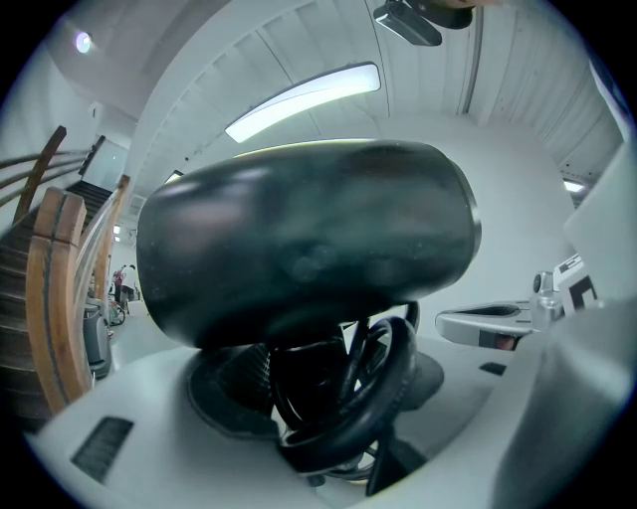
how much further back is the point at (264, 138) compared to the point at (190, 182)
approximately 51.8 inches

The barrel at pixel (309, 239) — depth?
approximately 2.3 inches

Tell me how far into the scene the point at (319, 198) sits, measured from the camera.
approximately 2.3 inches

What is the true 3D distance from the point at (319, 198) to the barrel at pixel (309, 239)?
approximately 0.7 inches

